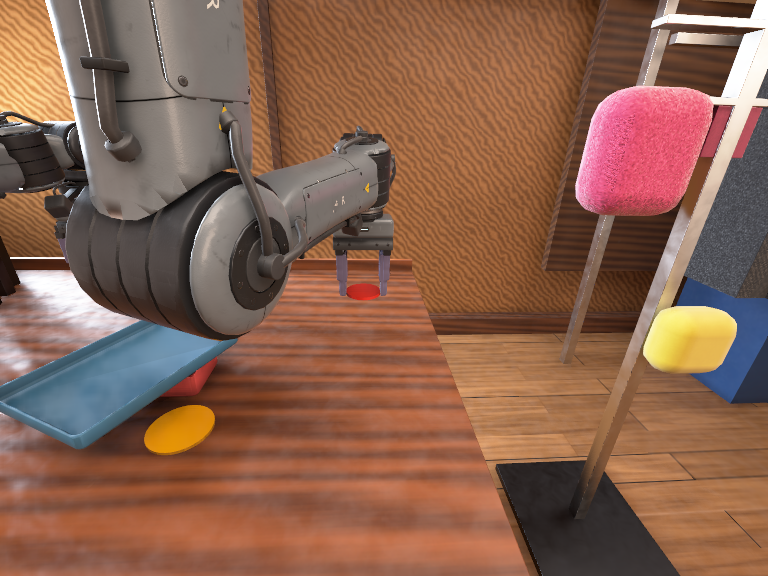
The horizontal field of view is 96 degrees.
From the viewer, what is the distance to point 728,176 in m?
1.45

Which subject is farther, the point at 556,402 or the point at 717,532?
the point at 556,402

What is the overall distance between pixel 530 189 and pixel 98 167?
2.31m

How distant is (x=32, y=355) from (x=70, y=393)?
291 mm

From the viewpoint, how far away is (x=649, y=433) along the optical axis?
166.7cm

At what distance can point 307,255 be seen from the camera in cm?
222.5

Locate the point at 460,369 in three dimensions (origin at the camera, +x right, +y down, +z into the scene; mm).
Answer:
(458, 488, 2082)

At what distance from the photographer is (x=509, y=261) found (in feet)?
7.67

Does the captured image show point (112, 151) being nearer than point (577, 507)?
Yes

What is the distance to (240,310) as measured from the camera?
0.637 ft

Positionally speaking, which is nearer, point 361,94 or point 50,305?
point 50,305

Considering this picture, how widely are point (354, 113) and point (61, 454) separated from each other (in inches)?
73.72

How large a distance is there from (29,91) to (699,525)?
3536 mm

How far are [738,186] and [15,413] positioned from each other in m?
2.25

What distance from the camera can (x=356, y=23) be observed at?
1749mm

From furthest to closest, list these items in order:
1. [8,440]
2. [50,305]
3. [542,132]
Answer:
[542,132] > [50,305] > [8,440]

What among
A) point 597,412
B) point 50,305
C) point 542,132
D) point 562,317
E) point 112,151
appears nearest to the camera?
point 112,151

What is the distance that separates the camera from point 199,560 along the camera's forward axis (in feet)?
1.30

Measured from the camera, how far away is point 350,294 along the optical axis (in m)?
0.59

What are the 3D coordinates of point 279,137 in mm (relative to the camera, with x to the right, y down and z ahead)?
(-577, -831, 1922)

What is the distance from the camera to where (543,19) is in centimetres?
179.6

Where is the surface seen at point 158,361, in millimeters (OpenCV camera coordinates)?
(-419, 137, 647)

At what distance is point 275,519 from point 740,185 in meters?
1.98
